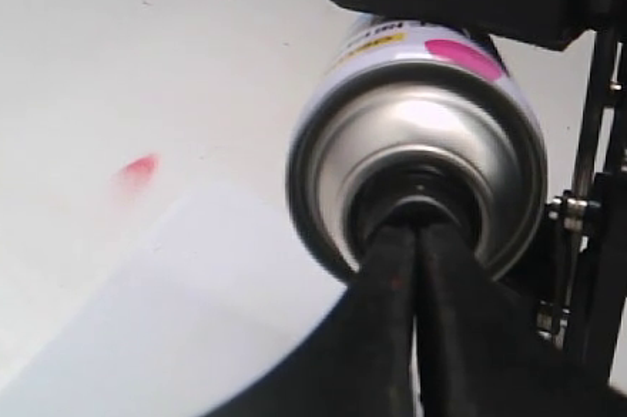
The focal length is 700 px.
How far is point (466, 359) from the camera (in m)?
0.075
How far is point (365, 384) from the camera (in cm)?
6.9
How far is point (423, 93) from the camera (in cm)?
14.6
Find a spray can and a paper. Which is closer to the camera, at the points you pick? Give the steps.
Spray can: pixel (421, 143), depth ≈ 14.1 cm
Paper: pixel (144, 336), depth ≈ 29.8 cm
Compare the depths: 14.1 < 29.8
Answer: spray can
